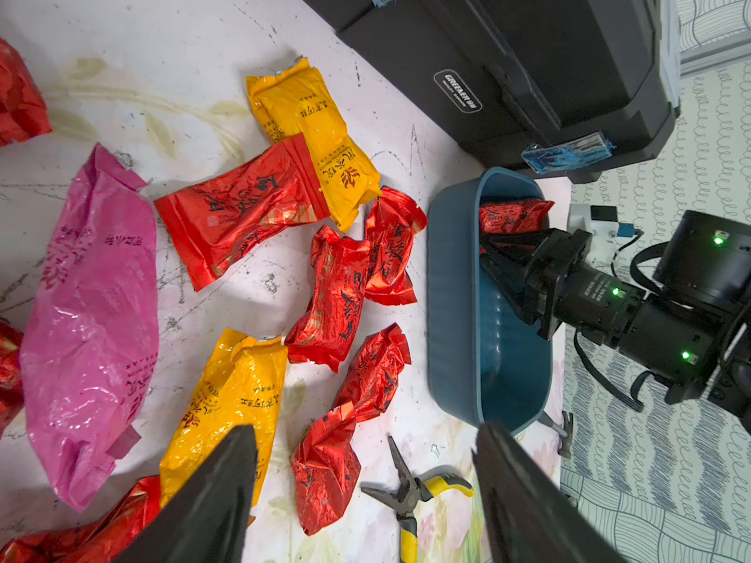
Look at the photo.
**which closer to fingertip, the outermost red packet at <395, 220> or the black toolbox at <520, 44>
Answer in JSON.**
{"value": "outermost red packet"}

